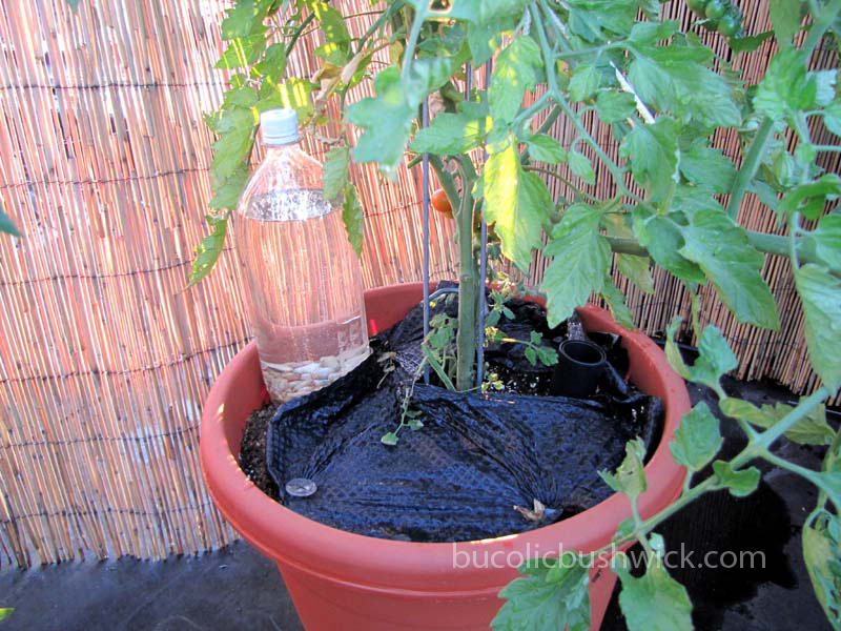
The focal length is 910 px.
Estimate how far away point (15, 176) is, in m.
1.022
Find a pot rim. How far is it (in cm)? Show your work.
Location: (418, 556)
Endpoints: (217, 502), (683, 472)
Apparent span = √((683 - 217)² + (502 - 472)²) = 467 px
Real span ≈ 37.8 cm
Distance = focal length · real span / apparent span = 910 · 37.8 / 467 = 73.7 cm
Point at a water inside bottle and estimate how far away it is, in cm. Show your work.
Location: (302, 289)
Endpoints: (283, 190), (316, 388)
Apparent span = √((316 - 283)² + (388 - 190)²) = 201 px
Real span ≈ 22.8 cm
Distance = focal length · real span / apparent span = 910 · 22.8 / 201 = 103.2 cm
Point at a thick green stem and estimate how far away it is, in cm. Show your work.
Location: (466, 287)
Endpoints: (466, 388), (468, 157)
Apparent span = √((468 - 466)² + (388 - 157)²) = 231 px
Real span ≈ 22.1 cm
Distance = focal length · real span / apparent span = 910 · 22.1 / 231 = 87.1 cm
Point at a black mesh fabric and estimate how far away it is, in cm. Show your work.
Location: (456, 443)
Endpoints: (267, 462), (661, 421)
Apparent span = √((661 - 267)² + (462 - 421)²) = 396 px
Real span ≈ 37.0 cm
Distance = focal length · real span / apparent span = 910 · 37.0 / 396 = 85.0 cm
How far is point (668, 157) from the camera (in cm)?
55.7
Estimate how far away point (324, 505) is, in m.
0.804
